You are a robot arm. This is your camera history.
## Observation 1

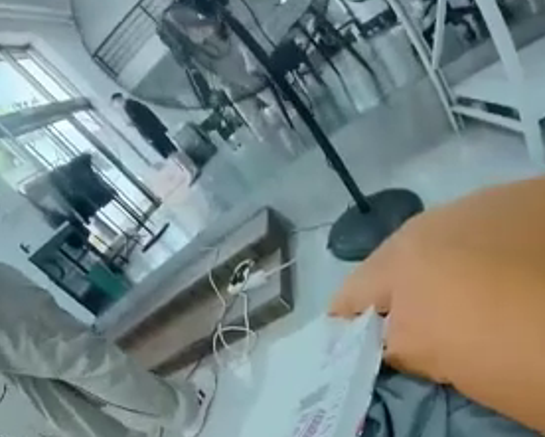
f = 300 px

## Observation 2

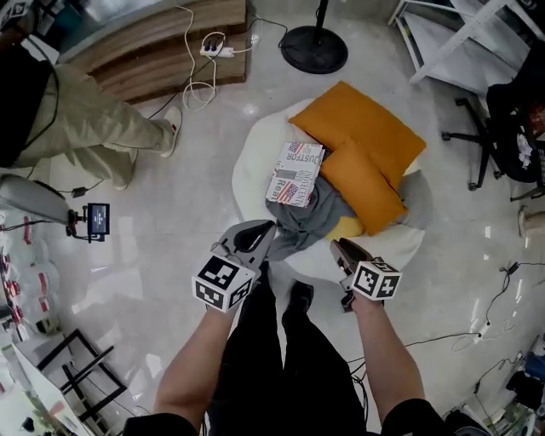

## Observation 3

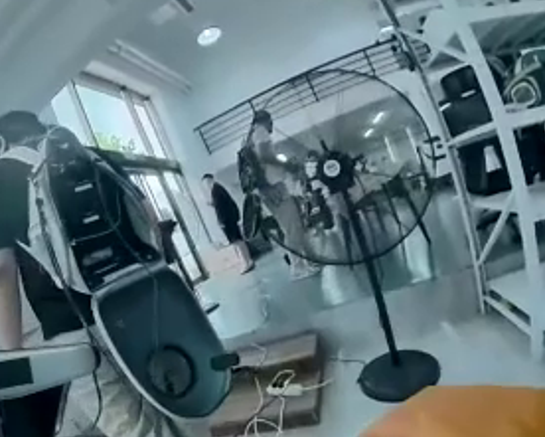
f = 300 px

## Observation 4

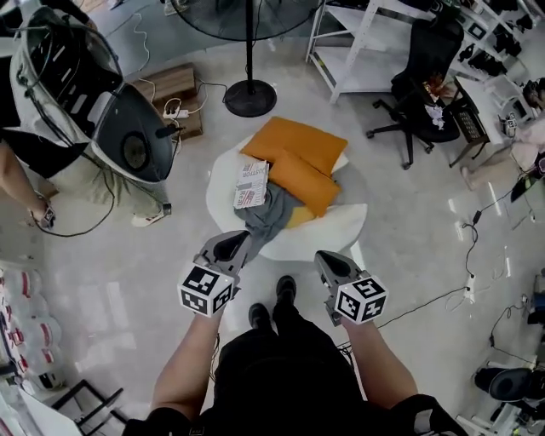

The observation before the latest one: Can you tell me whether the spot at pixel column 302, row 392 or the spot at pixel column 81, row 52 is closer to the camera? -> The spot at pixel column 302, row 392 is nearer the lens.
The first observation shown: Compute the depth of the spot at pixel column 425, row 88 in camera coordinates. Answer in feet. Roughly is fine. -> Around 5 ft.
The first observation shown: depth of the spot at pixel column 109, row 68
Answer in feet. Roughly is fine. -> 20 ft.
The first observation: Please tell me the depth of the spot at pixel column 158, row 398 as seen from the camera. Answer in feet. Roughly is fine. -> The spot at pixel column 158, row 398 sits about 3 ft away.
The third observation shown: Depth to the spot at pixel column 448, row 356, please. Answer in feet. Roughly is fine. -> 4 ft.
